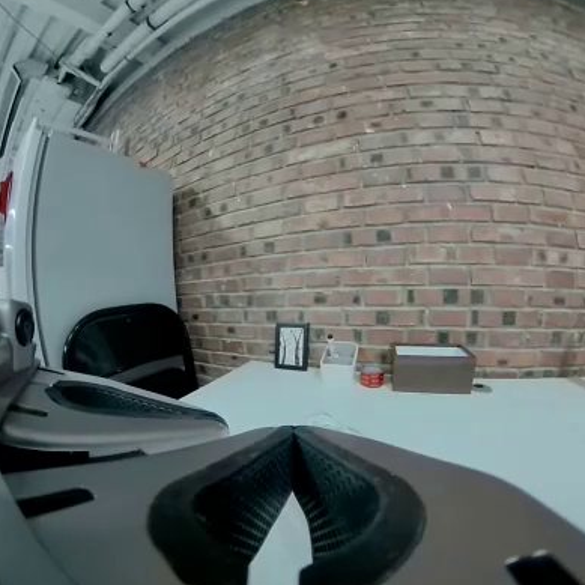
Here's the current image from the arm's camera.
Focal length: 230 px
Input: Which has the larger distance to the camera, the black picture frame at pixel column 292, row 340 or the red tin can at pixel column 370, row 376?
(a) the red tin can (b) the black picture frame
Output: b
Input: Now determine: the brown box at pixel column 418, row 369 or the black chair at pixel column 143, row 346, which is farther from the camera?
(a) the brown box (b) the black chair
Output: b
